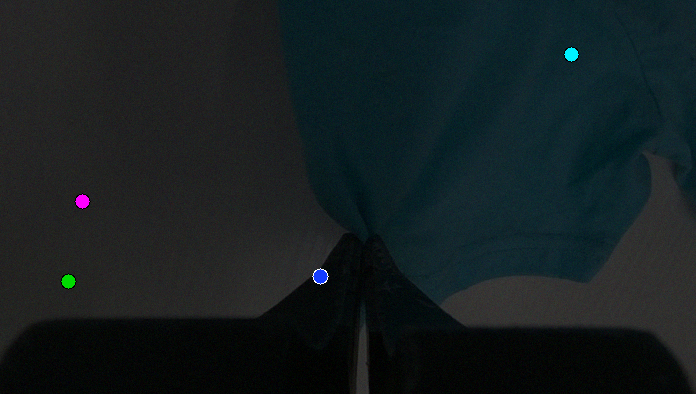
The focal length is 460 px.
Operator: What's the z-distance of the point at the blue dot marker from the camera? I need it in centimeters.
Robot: I'd estimate 11 cm.
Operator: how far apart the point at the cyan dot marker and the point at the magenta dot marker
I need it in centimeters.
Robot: Estimated: 20 cm.
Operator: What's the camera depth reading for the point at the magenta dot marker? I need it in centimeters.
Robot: 17 cm.
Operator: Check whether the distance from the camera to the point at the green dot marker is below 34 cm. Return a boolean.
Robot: true
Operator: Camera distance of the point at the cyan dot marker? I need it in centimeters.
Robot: Roughly 18 cm from the viewpoint.
